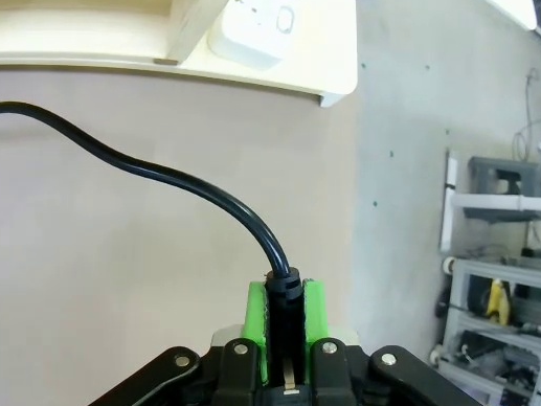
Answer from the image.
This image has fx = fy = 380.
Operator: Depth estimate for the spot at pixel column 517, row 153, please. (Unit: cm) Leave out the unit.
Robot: 210.5
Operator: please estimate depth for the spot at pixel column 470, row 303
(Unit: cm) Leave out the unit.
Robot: 165.1
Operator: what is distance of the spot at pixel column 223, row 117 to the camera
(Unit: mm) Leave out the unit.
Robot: 386
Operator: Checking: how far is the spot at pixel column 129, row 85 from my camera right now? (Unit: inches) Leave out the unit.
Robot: 13.6
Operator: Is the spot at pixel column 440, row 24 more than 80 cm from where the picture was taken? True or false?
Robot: true
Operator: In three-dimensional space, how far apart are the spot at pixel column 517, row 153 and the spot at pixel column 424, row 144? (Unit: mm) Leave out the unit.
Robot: 953
